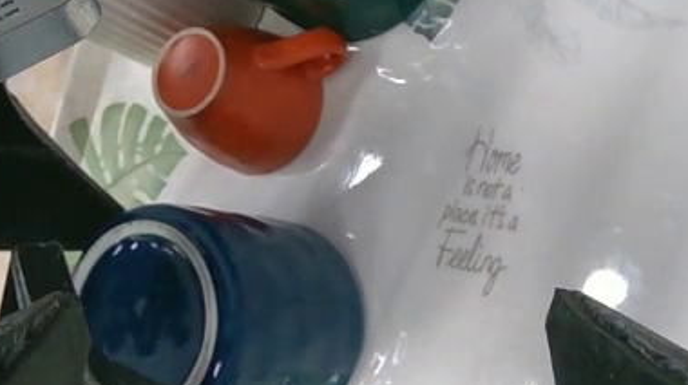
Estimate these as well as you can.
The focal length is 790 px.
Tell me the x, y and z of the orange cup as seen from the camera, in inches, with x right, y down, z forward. (-1.6, -1.9, 12.3)
